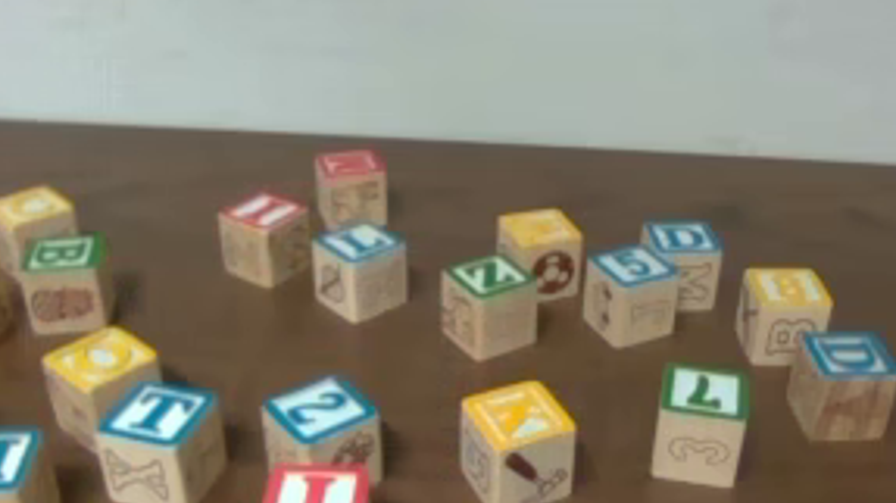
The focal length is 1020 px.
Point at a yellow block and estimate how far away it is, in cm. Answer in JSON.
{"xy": [519, 417], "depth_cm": 33.6}
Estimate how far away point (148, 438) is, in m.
0.319
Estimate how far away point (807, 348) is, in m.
0.377
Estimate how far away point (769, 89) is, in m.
0.583
